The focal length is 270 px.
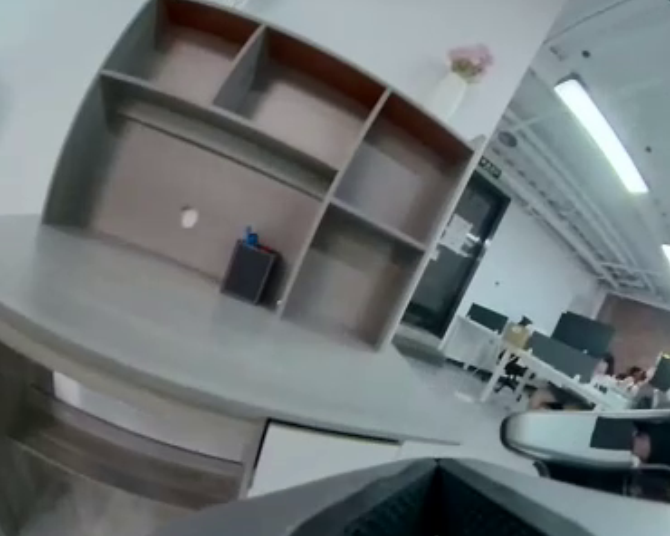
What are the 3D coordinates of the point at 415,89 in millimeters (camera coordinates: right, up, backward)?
(175, 475, -666)

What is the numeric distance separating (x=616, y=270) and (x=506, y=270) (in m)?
2.07

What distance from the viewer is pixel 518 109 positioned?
195.4 cm

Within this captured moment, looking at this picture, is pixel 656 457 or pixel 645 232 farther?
pixel 645 232

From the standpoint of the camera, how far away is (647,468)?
0.05m

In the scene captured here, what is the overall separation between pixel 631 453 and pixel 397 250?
2.113ft

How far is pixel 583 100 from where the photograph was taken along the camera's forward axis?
108.8 cm

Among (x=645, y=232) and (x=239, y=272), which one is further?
(x=645, y=232)

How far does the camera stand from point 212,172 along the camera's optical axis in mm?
641

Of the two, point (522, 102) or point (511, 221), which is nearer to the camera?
point (522, 102)

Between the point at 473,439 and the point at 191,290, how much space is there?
1.94 meters

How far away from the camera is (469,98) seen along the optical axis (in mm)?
669

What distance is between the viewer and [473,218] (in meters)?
3.25

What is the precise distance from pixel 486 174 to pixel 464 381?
2513mm

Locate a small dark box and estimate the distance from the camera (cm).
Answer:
(250, 268), 57.6 cm

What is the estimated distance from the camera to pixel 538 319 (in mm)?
3240

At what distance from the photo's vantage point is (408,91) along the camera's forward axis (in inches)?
26.22

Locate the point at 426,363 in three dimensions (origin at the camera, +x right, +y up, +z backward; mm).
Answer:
(1040, -1116, -2966)
